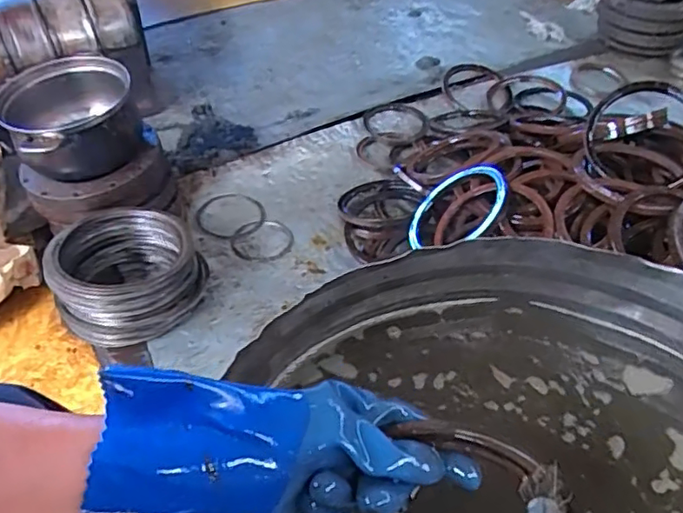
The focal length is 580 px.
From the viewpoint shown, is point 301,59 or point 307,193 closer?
point 307,193

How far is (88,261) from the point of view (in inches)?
39.14

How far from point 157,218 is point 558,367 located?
0.716 metres

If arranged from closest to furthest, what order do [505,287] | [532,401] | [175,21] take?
[532,401] < [505,287] < [175,21]

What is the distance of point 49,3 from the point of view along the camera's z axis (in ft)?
4.584

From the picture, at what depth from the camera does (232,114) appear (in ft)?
5.055

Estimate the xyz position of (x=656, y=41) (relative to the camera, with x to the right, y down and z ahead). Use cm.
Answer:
(97.5, -66.6, 179.7)

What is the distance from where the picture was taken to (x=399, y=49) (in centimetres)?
186.0

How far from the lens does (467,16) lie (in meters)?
2.034

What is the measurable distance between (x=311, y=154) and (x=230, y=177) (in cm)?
19.7

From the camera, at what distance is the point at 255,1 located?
2.213 metres

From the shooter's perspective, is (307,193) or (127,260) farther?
(307,193)

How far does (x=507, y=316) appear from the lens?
64.3cm

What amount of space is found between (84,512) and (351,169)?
40.98 inches

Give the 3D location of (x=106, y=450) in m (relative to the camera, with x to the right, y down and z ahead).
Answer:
(-0.126, 0.104, 0.311)

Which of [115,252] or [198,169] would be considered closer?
[115,252]

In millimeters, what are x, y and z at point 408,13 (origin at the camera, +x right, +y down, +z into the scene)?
(243, -876, 2094)

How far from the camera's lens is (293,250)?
3.657 feet

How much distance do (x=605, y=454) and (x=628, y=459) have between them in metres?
0.020

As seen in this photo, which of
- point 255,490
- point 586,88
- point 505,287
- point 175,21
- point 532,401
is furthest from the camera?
point 175,21

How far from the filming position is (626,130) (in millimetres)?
1070

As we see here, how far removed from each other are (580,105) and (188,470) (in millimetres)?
1488

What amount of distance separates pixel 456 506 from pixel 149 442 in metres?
0.281
